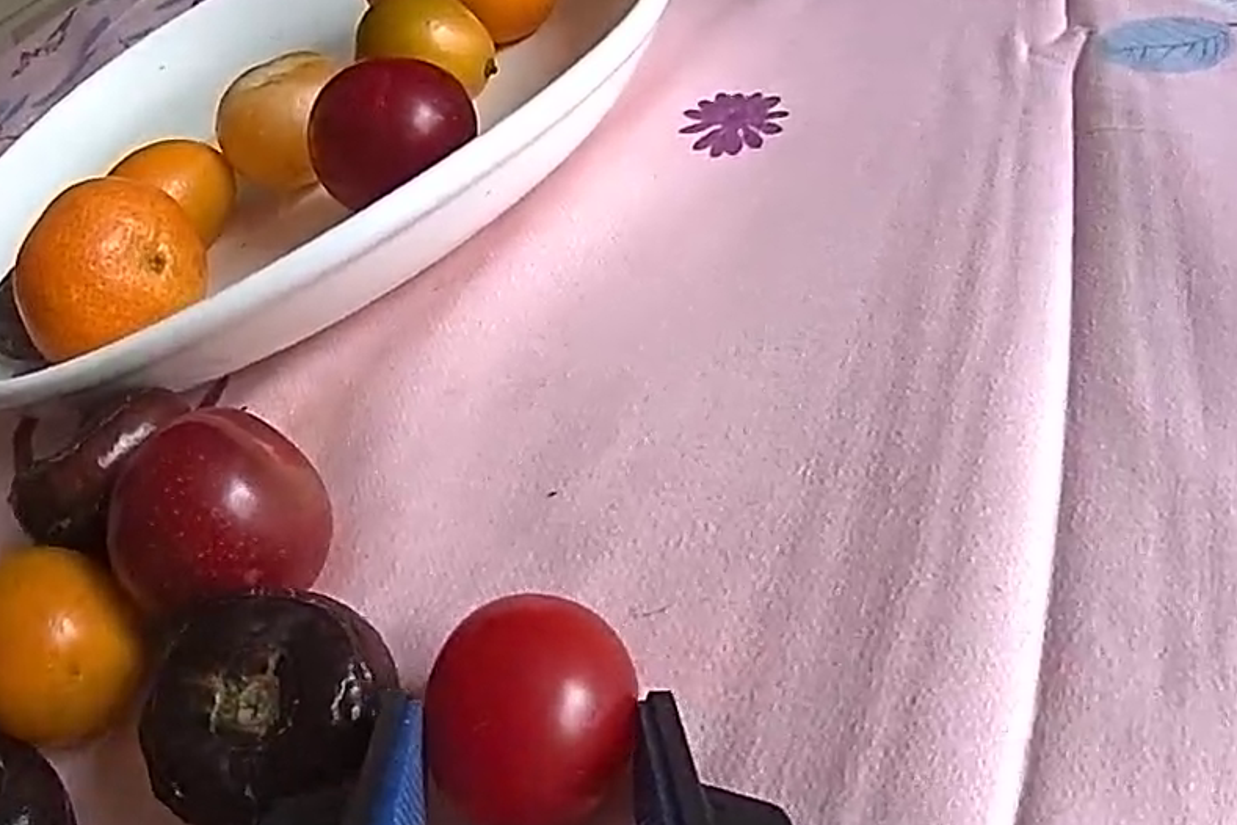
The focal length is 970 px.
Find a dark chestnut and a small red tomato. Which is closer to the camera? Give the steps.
Dark chestnut: pixel (268, 686), depth ≈ 13.4 cm
Small red tomato: pixel (529, 714), depth ≈ 11.3 cm
Depths: 11.3 < 13.4
Closer: small red tomato
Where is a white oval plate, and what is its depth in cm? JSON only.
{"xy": [293, 268], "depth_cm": 17.0}
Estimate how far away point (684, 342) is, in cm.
17.8
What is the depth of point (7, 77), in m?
0.571
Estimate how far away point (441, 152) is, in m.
0.202
